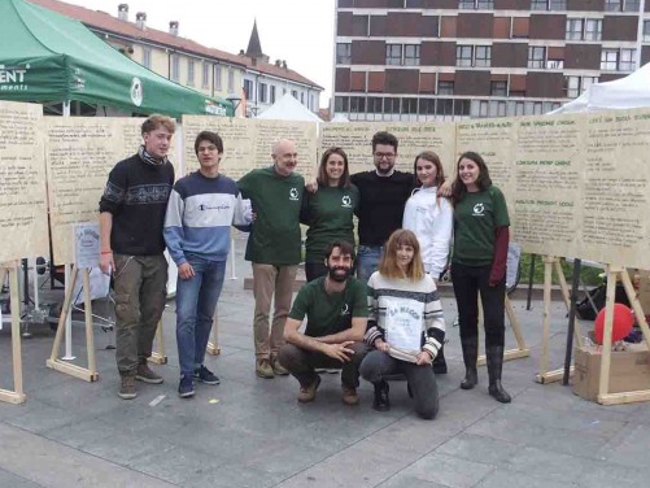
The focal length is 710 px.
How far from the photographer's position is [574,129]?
5414 millimetres

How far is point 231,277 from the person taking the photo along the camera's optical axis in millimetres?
10767

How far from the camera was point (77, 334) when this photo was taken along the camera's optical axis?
23.4 feet

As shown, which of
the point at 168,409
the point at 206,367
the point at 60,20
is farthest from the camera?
the point at 60,20

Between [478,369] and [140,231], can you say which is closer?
[140,231]

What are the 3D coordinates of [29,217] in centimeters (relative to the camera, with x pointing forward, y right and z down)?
(512, -215, -19)

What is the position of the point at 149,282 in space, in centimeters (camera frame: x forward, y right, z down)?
(532, -131, 29)

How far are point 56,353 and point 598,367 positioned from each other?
4.31 metres

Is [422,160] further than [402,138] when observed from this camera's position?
No

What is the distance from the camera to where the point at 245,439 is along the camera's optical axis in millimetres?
4459

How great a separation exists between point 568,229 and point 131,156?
11.1 ft

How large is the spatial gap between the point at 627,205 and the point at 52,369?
183 inches

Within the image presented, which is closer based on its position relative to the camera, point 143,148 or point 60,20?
point 143,148

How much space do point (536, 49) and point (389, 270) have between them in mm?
57699

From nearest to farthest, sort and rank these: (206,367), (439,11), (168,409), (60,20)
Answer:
(168,409) < (206,367) < (60,20) < (439,11)

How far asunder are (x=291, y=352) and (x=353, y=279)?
26.3 inches

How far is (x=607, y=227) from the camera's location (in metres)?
5.17

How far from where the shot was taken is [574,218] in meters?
5.43

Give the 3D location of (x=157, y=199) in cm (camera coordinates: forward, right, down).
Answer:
(522, -123, -33)

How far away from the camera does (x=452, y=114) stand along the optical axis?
58735 millimetres

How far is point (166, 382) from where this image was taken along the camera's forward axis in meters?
5.62

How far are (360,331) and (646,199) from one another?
7.02 feet

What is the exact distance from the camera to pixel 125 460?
13.5ft
